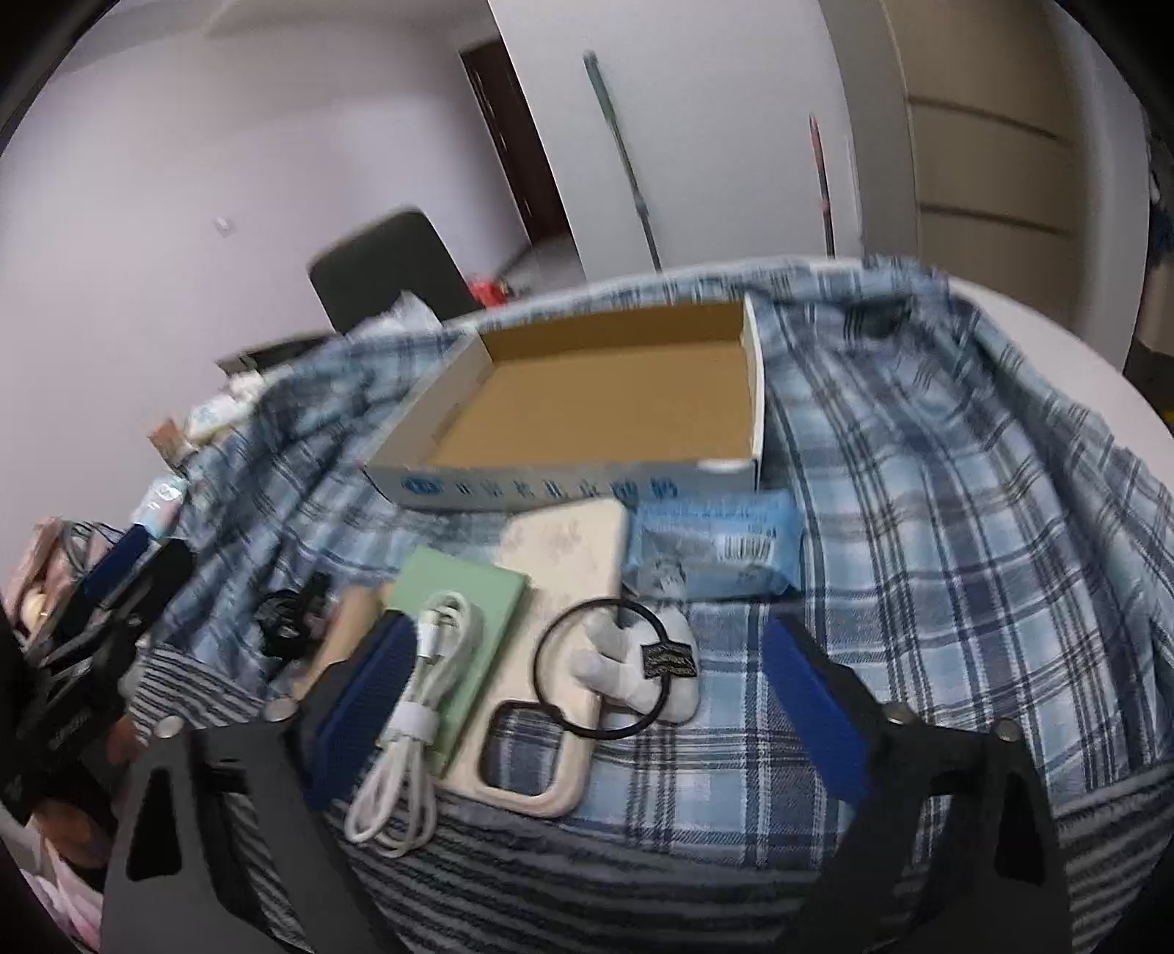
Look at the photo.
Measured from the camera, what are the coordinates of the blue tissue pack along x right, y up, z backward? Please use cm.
(5.1, -2.3, -17.5)
